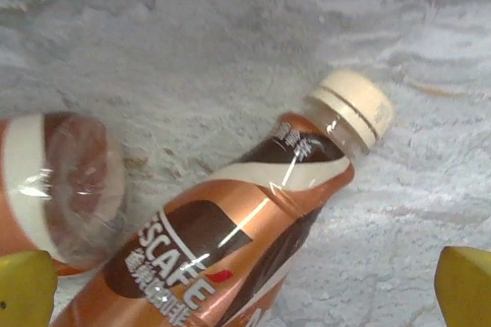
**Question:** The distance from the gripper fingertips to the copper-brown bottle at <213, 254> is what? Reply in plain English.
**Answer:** Estimated at 4.1 centimetres.

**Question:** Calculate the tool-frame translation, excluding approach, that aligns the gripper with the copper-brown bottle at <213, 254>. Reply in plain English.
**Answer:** Move the gripper 1.0 centimetres left and 2.5 centimetres down.

